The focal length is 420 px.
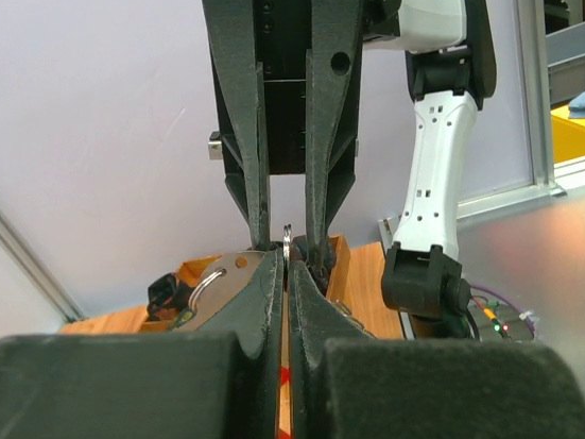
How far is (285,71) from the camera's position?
19.1 centimetres

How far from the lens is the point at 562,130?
1132 millimetres

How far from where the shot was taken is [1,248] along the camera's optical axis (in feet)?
2.752

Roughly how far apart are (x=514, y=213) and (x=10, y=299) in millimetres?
971

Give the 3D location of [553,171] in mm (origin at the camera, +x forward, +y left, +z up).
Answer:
(717, -454, 83)

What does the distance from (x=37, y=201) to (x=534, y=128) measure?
3.040 feet

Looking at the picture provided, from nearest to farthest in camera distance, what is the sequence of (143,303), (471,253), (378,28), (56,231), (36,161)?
(378,28)
(471,253)
(36,161)
(56,231)
(143,303)

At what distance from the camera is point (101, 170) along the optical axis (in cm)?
77.5

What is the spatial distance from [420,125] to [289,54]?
34.5cm

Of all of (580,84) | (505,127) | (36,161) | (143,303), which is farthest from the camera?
(580,84)

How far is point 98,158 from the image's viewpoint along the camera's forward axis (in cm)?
76.2

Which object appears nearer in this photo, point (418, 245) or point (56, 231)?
point (418, 245)

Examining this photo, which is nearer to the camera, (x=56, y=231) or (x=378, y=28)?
(x=378, y=28)

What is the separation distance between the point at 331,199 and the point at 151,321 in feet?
2.053

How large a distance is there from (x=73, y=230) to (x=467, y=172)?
779 millimetres

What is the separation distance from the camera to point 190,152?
2.457ft

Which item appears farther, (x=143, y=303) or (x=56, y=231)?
(x=143, y=303)

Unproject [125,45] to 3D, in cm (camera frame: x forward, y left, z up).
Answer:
(65.7, 26.9, 28.1)

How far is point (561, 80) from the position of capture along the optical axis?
5.790 feet

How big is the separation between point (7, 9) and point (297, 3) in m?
0.687

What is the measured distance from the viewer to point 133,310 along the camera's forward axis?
2.800ft

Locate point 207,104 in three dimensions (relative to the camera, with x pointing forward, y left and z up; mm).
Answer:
(703, 145, 196)

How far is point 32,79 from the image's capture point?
0.690 metres
